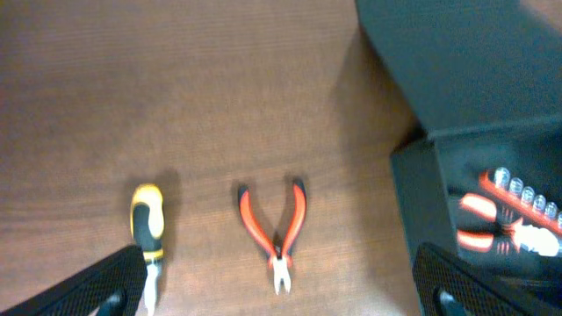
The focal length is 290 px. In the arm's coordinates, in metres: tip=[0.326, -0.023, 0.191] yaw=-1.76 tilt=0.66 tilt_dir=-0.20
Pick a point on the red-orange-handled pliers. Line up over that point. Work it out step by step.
Red-orange-handled pliers: at (279, 260)
Spot straight below the gripper: (277, 230)
Gap right in the image ≈ 0.002 m
Gap up in the image ≈ -0.028 m
Image right, in the arm's axes = (cos(yaw), sin(yaw)) = (cos(-1.76), sin(-1.76)) = (-0.188, -0.982)
Image up, in the arm's axes = (-sin(yaw), cos(yaw)) = (0.982, -0.188)
Move = gap right · image right + gap up · image up = 0.002 · (-0.188, -0.982) + (-0.028) · (0.982, -0.188) = (-0.028, 0.003) m
Target = tip + move = (0.326, -0.023) + (-0.028, 0.003) = (0.298, -0.020) m
Distance to move = √((-0.028)² + 0.003²) = 0.028 m
Lined up already (within 0.02 m)? 0.028 ≥ 0.02, so no
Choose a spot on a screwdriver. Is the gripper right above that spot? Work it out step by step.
Screwdriver: at (147, 215)
Spot straight below the gripper: (277, 230)
Gap right in the image ≈ -0.120 m
Gap up in the image ≈ 0.013 m
Image right, in the arm's axes = (cos(yaw), sin(yaw)) = (cos(-1.76), sin(-1.76)) = (-0.188, -0.982)
Image up, in the arm's axes = (-sin(yaw), cos(yaw)) = (0.982, -0.188)
Move = gap right · image right + gap up · image up = -0.120 · (-0.188, -0.982) + 0.013 · (0.982, -0.188) = (0.035, 0.115) m
Target = tip + move = (0.326, -0.023) + (0.035, 0.115) = (0.361, 0.092) m
Distance to move = √(0.035² + 0.115²) = 0.120 m
Lined up (within 0.02 m)? 0.120 ≥ 0.02, so no
